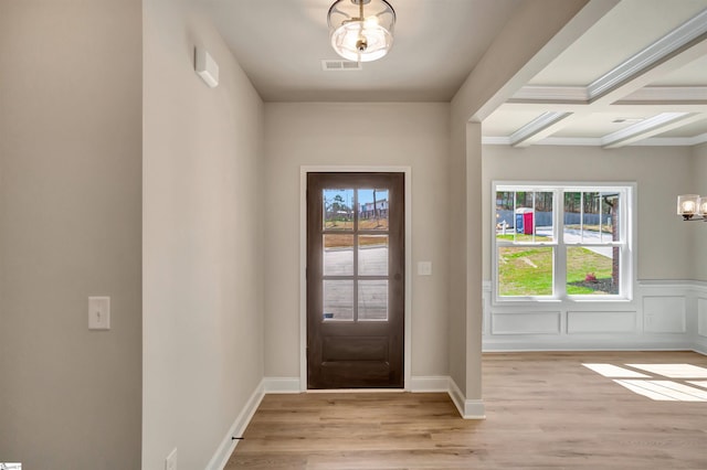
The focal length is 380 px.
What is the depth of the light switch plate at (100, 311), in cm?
143.8
